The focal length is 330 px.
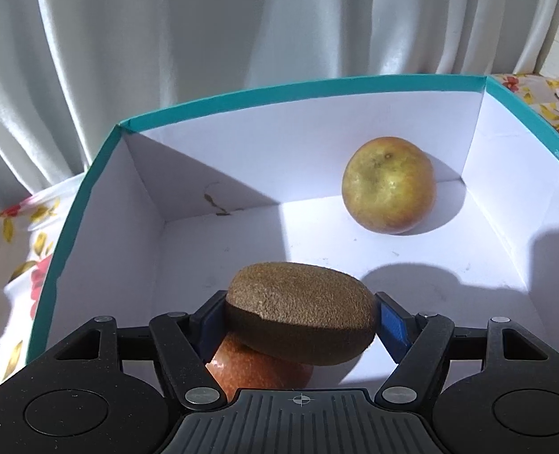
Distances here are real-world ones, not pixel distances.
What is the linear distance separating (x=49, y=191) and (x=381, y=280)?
14.70 inches

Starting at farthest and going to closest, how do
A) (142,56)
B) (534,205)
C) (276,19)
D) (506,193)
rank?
(276,19), (142,56), (506,193), (534,205)

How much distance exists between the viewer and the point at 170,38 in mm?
276

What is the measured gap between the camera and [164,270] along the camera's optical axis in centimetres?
25.6

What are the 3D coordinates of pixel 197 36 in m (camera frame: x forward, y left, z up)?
(0.287, 0.084, 0.188)

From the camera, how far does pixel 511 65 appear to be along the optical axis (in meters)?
0.426

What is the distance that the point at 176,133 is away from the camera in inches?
8.88

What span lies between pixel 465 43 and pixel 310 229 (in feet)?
1.198

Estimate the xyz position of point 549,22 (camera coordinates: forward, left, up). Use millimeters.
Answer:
(338, -445, 341)

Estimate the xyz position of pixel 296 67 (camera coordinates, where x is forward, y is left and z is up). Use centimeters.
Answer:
(35.5, -1.7, 18.4)

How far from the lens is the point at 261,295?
122 mm

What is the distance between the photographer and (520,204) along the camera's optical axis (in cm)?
20.2

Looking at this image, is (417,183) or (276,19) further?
(276,19)

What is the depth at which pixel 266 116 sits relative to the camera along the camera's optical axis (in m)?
0.223

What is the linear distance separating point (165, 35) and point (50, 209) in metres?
0.232

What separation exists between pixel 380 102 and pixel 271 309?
0.171m

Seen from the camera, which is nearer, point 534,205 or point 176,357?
point 176,357

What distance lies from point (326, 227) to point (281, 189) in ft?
0.159

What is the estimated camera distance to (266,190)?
274mm

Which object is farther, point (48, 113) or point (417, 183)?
point (48, 113)

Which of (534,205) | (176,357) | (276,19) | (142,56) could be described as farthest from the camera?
(276,19)

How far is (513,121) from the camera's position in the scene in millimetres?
187

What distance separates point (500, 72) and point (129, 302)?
0.610 metres
